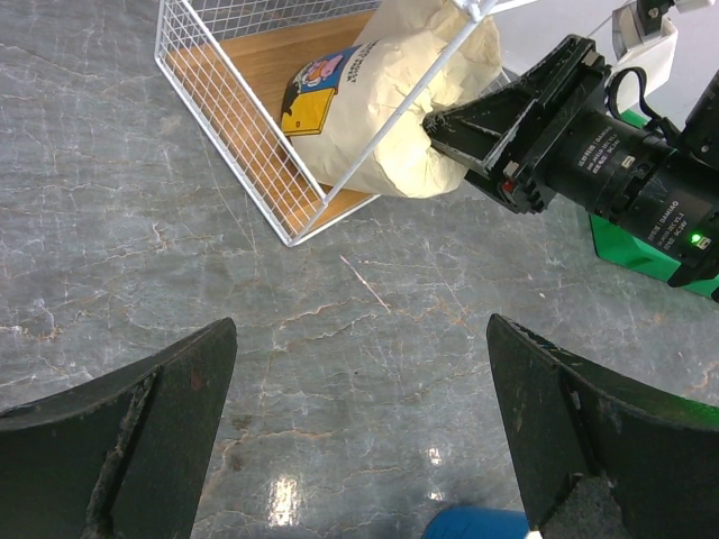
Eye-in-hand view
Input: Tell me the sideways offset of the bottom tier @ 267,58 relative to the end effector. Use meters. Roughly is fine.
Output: 0.09 meters left
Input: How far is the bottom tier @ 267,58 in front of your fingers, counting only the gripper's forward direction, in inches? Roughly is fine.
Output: 13 inches
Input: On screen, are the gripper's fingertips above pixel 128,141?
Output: no
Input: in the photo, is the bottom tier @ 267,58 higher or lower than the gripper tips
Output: higher
